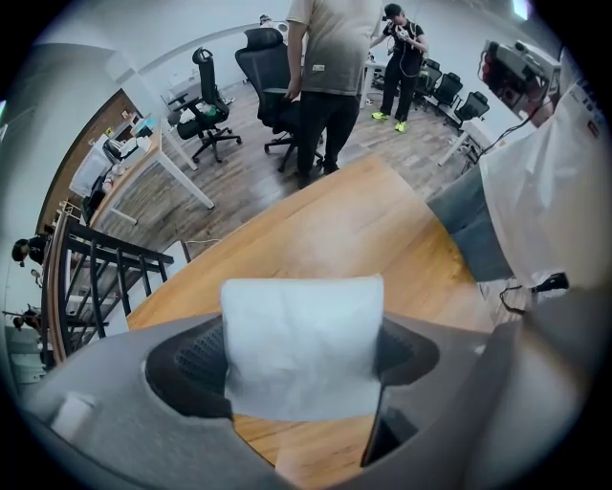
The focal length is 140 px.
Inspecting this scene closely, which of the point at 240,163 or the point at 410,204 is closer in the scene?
the point at 410,204

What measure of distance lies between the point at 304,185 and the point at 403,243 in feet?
3.635

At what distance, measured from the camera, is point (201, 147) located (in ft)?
4.480

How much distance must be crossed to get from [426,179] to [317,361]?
210.6 cm

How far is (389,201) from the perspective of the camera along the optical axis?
353 mm

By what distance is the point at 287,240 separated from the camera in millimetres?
327

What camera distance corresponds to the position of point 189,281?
0.302 meters

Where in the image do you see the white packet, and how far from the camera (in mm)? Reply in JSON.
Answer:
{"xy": [300, 325], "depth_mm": 67}

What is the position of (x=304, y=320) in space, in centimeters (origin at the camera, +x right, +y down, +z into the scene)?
(0.1, 3.9, 6.8)

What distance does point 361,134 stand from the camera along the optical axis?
1.553 m

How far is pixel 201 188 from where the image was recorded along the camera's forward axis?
4.388ft

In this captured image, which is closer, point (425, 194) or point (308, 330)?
point (308, 330)

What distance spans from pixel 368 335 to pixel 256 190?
1.413 meters

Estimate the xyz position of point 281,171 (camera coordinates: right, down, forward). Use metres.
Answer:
(-0.204, -0.706, 1.340)

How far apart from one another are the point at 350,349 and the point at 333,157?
140.4 centimetres

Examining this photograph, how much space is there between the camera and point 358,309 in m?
0.070

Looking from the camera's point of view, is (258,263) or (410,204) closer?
(258,263)

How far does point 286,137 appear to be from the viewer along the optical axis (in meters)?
1.496
